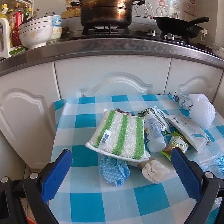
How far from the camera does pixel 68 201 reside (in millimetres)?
158

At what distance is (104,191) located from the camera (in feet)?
0.589

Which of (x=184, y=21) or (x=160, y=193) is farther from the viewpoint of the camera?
(x=184, y=21)

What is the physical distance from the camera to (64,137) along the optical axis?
27.7cm

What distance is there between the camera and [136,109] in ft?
1.230

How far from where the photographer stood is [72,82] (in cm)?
38.7

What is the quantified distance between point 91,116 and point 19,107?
1.060ft

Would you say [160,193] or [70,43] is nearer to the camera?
[160,193]

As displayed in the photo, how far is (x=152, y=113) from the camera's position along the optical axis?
332 millimetres

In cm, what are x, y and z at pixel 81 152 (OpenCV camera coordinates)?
(-6.5, 8.6, 24.6)

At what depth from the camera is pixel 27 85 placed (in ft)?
1.151

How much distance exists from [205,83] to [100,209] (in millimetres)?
677

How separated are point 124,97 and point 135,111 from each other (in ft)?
0.301

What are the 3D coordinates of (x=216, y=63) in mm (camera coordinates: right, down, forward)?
(490, -242, 388)

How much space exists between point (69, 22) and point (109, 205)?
94.2 centimetres

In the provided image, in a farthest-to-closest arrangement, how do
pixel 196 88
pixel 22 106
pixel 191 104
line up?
pixel 196 88, pixel 22 106, pixel 191 104

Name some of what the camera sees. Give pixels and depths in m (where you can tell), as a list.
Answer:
- green pea snack bag [178,145]
- crumpled blue wipe [114,172]: 0.185 m
- white wad [155,171]: 0.181 m
- large pot [106,5]
- black pan [180,26]: 0.440 m
- green-striped cloth [120,136]: 0.200 m

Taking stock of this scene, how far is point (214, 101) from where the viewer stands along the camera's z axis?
555 millimetres
